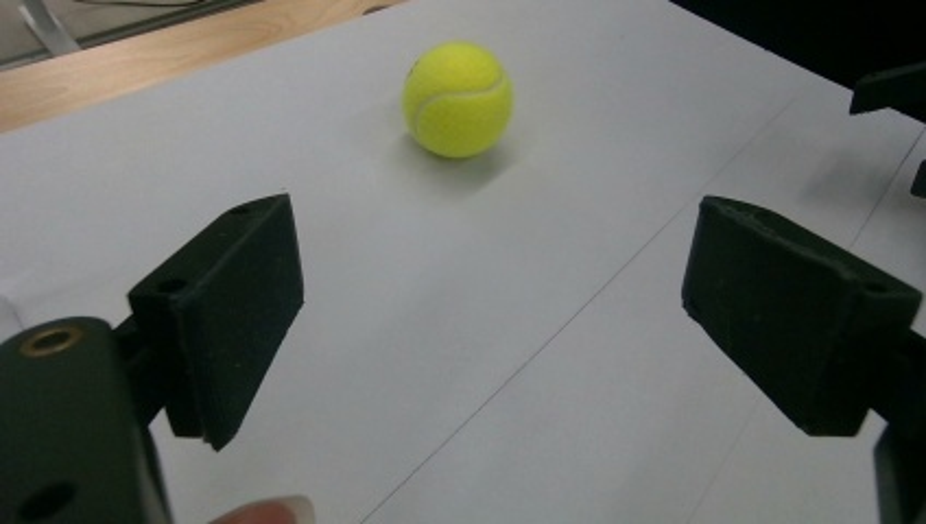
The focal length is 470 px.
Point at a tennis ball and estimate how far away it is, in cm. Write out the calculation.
Position in the image: (457, 94)
Edges: (433, 149), (482, 49)
Apparent span = sqrt((482 - 433)**2 + (149 - 49)**2) = 111 px
True span ~ 6.2 cm
Distance = focal length * true span / apparent span = 470 * 6.2 / 111 = 26.3 cm
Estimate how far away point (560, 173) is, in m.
0.309
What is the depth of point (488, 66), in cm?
26.4
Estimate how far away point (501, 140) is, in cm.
32.1
